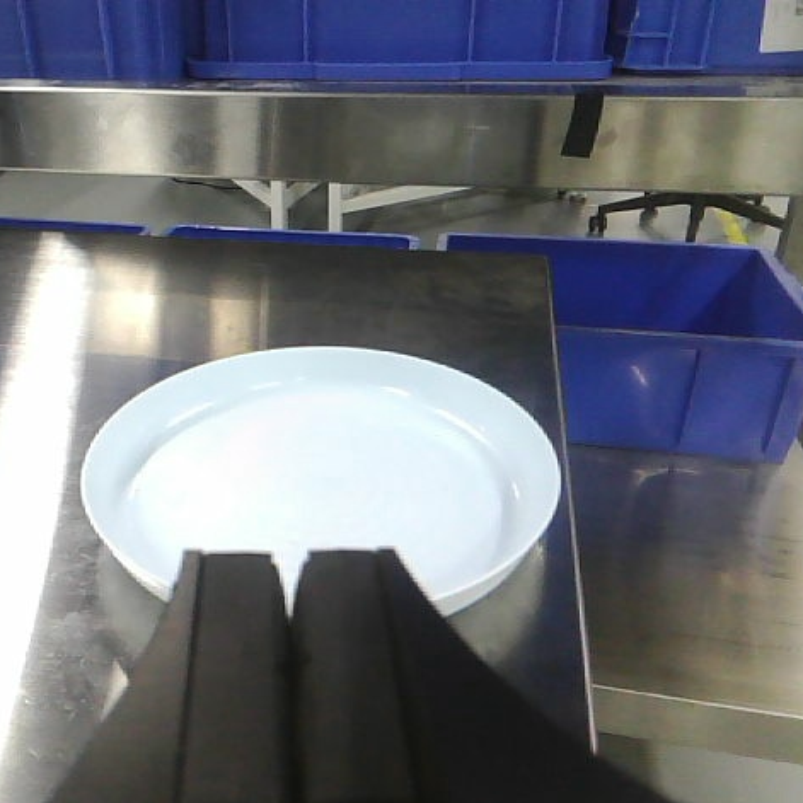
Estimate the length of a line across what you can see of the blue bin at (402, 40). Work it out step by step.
Real span ≈ 32.9 cm
Endpoints: (205, 40), (604, 40)
Apparent span = 604 - 205 = 399 px
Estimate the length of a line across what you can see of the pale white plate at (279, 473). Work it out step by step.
Real span ≈ 18.1 cm
Endpoints: (84, 463), (557, 489)
Apparent span = √((557 - 84)² + (489 - 463)²) = 474 px
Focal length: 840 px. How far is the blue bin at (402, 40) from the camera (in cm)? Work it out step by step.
Depth = focal length · real span / apparent span = 840 · 32.9 / 399 = 69.3 cm
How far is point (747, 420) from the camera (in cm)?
91.2
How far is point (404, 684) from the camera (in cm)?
8.3
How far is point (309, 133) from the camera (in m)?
0.573
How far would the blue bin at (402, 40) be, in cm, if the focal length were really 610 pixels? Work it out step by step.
Depth = focal length · real span / apparent span = 610 · 32.9 / 399 = 50.3 cm
